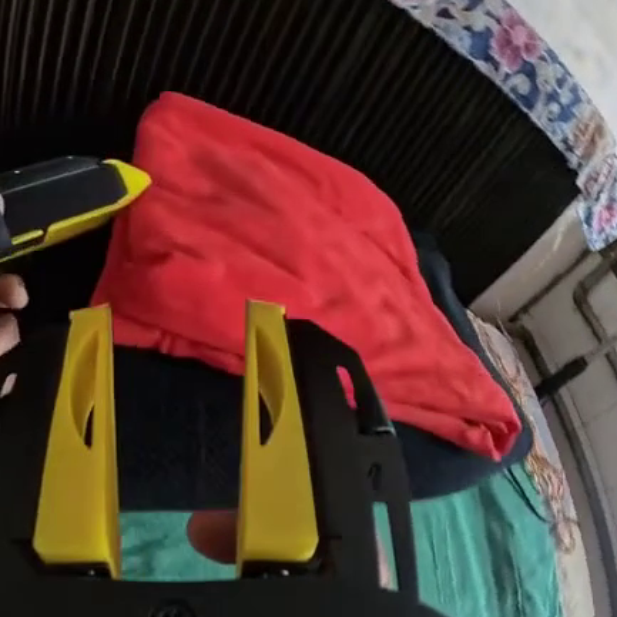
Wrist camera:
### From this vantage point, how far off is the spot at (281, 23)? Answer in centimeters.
56.6 cm

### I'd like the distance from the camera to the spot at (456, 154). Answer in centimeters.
84.5 cm

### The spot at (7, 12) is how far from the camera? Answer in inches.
15.5 in

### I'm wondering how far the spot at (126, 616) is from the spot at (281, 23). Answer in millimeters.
724 mm

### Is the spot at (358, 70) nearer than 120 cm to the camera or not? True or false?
true

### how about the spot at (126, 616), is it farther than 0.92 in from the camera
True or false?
true

